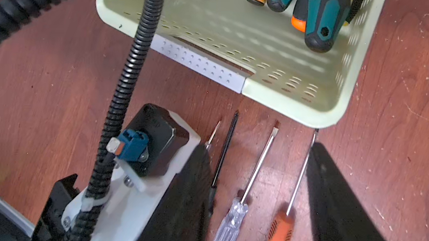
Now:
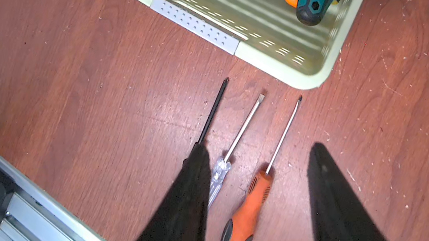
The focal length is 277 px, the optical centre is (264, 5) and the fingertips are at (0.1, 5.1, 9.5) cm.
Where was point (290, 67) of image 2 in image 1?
[303, 104]
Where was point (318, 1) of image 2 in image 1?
[327, 27]
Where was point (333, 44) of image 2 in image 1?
[348, 73]
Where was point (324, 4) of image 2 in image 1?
[334, 29]
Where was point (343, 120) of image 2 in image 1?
[366, 151]
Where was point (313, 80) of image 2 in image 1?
[330, 117]
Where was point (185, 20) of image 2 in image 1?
[187, 58]
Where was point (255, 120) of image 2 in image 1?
[270, 156]
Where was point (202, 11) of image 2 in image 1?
[206, 44]
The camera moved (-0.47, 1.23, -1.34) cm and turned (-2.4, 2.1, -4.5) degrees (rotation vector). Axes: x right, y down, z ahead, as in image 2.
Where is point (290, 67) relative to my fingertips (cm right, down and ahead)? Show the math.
In image 1: (303, 104)
Lens distortion: small, but non-square pixels can throw off triangulation
Depth by eye ~ 19.3 cm
Right of the camera ~ 1.8 cm
Down from the camera ~ 4.1 cm
From the fingertips = (right, down, depth) - fingertips = (1.8, 4.1, 19.3) - (0.1, 5.1, 9.5) = (1.7, -1.0, 9.8) cm
Would the fingertips close on that exact spot? no
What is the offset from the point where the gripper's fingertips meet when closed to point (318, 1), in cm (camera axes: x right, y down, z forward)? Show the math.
In image 1: (327, 27)
Lens distortion: small, but non-square pixels can throw off triangulation
Depth by eye ~ 21.8 cm
Right of the camera = (x - centre x) * depth / focal length = (318 - 264) * 21.8 / 277 = 4.2 cm
Down from the camera = (y - centre y) * depth / focal length = (1 - 5) * 21.8 / 277 = -0.3 cm
From the fingertips = (right, down, depth) - fingertips = (4.2, -0.3, 21.8) - (0.1, 5.1, 9.5) = (4.1, -5.4, 12.3) cm
Would the fingertips close on that exact spot? no
